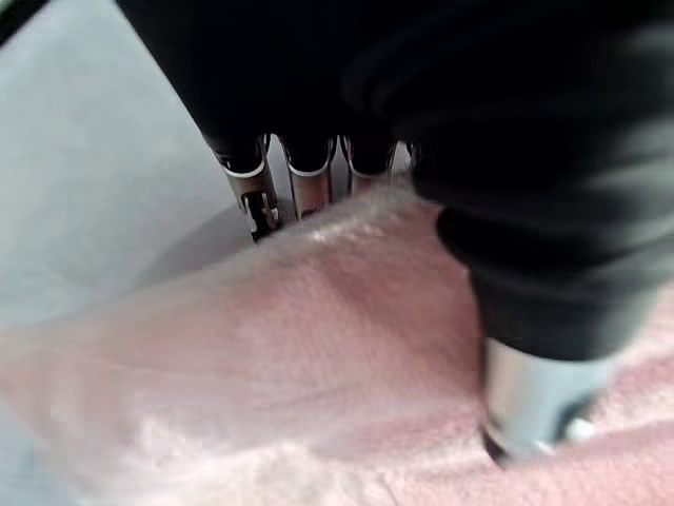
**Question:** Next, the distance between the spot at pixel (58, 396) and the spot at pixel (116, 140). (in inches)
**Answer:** 6in

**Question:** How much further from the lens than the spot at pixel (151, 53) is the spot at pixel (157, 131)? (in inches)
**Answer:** 4in

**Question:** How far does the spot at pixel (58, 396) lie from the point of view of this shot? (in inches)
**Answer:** 7in

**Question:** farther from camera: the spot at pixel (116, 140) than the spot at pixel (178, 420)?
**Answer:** Yes

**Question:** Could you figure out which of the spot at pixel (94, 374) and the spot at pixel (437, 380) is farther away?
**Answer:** The spot at pixel (94, 374)

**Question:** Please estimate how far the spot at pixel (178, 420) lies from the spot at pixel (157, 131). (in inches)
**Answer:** 6in

